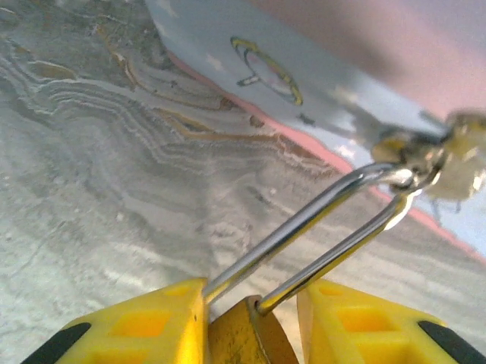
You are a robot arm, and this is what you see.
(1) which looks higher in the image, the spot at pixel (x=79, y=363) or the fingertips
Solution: the fingertips
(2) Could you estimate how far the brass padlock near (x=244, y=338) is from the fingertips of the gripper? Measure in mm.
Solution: 16 millimeters
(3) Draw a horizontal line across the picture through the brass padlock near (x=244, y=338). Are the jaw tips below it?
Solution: no
